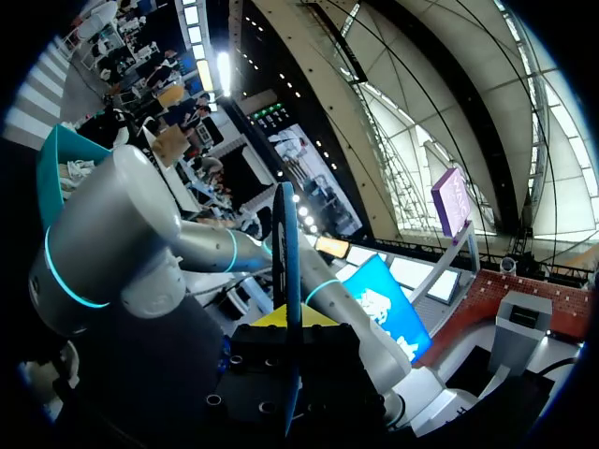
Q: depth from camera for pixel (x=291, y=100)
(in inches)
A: 239.7 in
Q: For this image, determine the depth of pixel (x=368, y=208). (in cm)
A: 656.2 cm
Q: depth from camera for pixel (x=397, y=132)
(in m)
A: 4.981 m
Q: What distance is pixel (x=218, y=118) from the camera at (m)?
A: 5.750 m
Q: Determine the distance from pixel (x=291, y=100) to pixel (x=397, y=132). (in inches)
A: 151.3 in
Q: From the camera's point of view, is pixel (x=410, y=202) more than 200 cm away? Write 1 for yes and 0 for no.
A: 1
